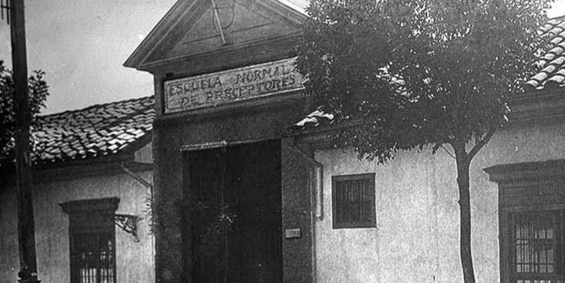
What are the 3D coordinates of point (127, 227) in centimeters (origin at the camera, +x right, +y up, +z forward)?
(-239, -133, 1240)

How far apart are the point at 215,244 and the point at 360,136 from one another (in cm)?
412

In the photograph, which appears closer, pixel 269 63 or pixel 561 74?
pixel 561 74

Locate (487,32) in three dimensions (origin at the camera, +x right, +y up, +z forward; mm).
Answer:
(1808, 959, 7063)

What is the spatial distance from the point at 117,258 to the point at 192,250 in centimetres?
155

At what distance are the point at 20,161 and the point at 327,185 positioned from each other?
383 centimetres

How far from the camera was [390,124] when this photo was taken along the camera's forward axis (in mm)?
7543

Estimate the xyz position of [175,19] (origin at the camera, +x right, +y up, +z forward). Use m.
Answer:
(-1.50, 1.70, 11.27)

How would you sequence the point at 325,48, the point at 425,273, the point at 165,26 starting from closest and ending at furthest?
the point at 325,48
the point at 425,273
the point at 165,26

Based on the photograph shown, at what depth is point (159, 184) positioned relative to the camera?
12029 millimetres

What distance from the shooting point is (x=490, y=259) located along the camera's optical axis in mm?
8714

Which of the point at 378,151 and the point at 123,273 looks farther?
the point at 123,273

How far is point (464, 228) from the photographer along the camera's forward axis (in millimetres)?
7764

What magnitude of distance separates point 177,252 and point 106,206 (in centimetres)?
170

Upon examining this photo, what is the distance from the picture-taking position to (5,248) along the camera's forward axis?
1296 centimetres

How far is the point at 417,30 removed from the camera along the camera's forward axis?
7.22 meters

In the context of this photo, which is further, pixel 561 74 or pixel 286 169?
pixel 286 169

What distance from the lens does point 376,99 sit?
24.5 ft

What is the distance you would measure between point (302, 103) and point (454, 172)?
92.1 inches

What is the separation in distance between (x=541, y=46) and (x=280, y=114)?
4.13 metres

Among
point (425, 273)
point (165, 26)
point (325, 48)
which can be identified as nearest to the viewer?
point (325, 48)

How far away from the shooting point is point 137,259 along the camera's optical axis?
12.3 m

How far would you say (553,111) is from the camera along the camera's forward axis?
26.7 ft
